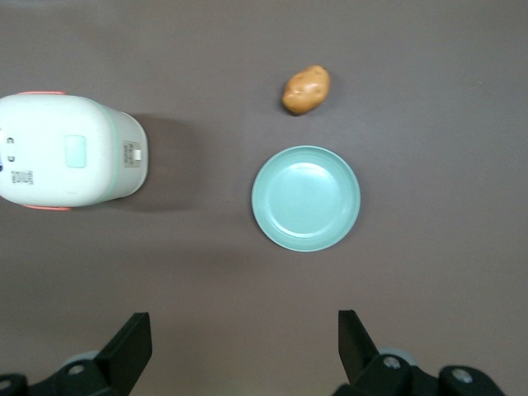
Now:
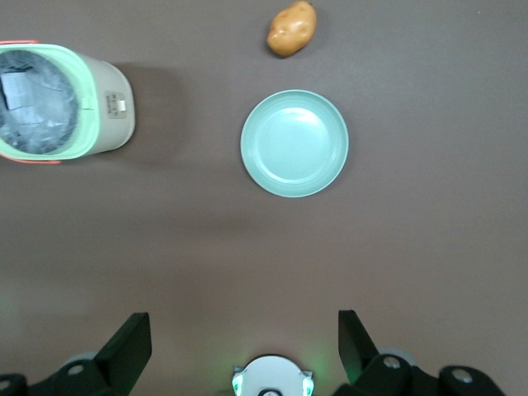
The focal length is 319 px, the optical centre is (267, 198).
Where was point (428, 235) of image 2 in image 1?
[441, 295]
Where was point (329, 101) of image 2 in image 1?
[340, 157]
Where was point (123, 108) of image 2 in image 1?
[138, 157]
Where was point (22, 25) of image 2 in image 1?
[48, 77]
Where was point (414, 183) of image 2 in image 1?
[425, 241]
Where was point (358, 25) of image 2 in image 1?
[368, 88]
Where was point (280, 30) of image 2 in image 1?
[295, 91]
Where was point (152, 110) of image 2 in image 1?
[165, 160]
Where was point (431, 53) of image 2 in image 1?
[438, 116]
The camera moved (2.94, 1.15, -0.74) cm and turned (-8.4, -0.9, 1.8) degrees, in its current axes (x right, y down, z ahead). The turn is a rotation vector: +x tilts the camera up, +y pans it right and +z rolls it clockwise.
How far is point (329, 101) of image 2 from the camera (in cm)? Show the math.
Match in image 1: (340, 157)
Lens distortion: small
With the camera's turn undone = (340, 157) rotated by (8.4, 0.9, -1.8) degrees = (346, 105)
Disparity in x = 346 − 329 = 17 px
Pixels from centre = 346 − 267 = 79 px
Depth = (focal length × move right − pixels from centre × move ahead) ÷ disparity = (319 × 2.94 − 79 × (-0.74)) ÷ 17 = (937.86 − (-58.46)) ÷ 17 = 996.32 ÷ 17 = 58.6 cm
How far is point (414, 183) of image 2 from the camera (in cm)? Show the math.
Match in image 1: (425, 241)
Lens distortion: small
With the camera's turn undone = (425, 241) rotated by (8.4, 0.9, -1.8) degrees = (431, 189)
Disparity in x = 431 − 414 = 17 px
Pixels from centre = 431 − 267 = 164 px
Depth = (focal length × move right − pixels from centre × move ahead) ÷ disparity = (319 × 2.94 − 164 × (-0.74)) ÷ 17 = (937.86 − (-121.36)) ÷ 17 = 1059.22 ÷ 17 = 62.3 cm
